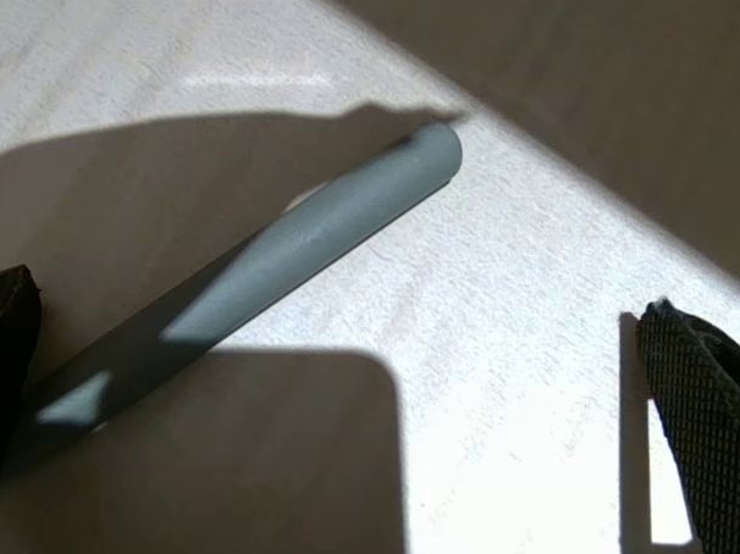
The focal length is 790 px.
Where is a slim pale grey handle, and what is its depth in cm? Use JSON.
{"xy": [269, 265], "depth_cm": 12.7}
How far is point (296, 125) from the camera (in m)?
0.139
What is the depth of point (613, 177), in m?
0.141
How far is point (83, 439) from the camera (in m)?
0.131
